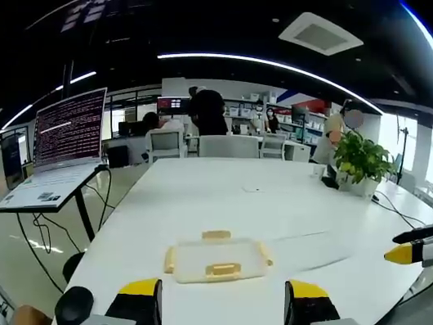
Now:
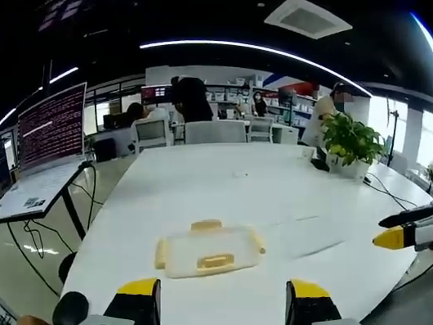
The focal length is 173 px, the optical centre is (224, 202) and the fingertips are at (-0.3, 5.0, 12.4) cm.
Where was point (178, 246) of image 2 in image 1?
[188, 252]
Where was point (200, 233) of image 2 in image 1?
[210, 242]
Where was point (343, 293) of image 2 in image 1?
[349, 304]
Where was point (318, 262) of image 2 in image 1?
[324, 275]
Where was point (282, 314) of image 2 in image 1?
[281, 316]
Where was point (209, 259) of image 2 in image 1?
[218, 266]
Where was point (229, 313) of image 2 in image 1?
[233, 320]
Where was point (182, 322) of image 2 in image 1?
out of view
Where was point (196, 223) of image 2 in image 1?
[206, 233]
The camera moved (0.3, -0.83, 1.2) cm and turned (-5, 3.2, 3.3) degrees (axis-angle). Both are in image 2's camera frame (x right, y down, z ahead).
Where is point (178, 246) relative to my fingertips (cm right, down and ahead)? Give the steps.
Same point in image 1: (188, 252)
Lens distortion: small
Corrected for the turn = (188, 252) rotated by (5, -3.2, -3.3) degrees = (181, 239)
Parallax in y = 239 − 246 = -7 px, too small to triangulate
Depth by eye ≈ 32.8 cm
Right of the camera ≈ -9.0 cm
Down from the camera ≈ 8.6 cm
Offset = (right, down, depth) − fingertips = (-9.0, 8.6, 32.8) − (-0.3, 5.0, 12.4) = (-8.7, 3.6, 20.4) cm
Between the fingers? no
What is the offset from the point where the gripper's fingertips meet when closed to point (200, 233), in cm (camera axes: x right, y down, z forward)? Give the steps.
Same point in image 1: (210, 242)
Lens distortion: small
Corrected for the turn = (210, 242) rotated by (5, -3.2, -3.3) degrees = (202, 228)
Parallax in y = 228 − 233 = -5 px, too small to triangulate
Depth by eye ≈ 36.1 cm
Right of the camera = (x − centre x) × depth / focal length = (200 − 224) × 36.1 / 173 = -5.0 cm
Down from the camera = (y − centre y) × depth / focal length = (233 − 202) × 36.1 / 173 = 6.5 cm
Offset = (right, down, depth) − fingertips = (-5.0, 6.5, 36.1) − (-0.3, 5.0, 12.4) = (-4.7, 1.5, 23.7) cm
Between the fingers? no
